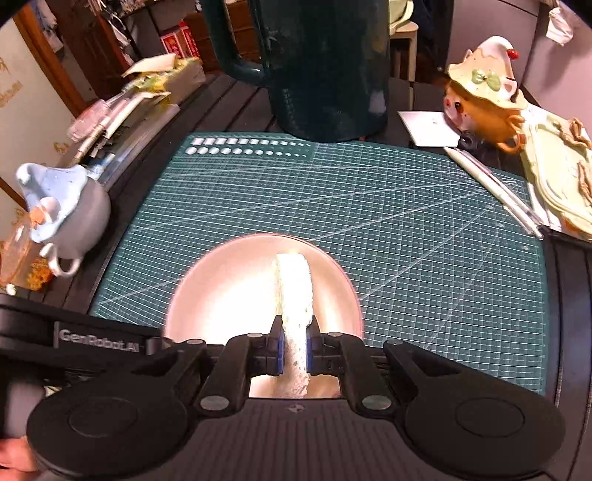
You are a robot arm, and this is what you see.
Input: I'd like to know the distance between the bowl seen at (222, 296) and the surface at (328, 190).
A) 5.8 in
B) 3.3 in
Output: A) 5.8 in
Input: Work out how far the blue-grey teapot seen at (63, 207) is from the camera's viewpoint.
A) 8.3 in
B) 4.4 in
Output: A) 8.3 in
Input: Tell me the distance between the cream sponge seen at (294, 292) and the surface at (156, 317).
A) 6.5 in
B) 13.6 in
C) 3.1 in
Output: A) 6.5 in
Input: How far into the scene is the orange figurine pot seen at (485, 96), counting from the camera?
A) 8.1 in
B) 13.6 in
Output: A) 8.1 in
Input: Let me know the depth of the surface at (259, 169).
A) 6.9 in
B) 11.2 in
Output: B) 11.2 in
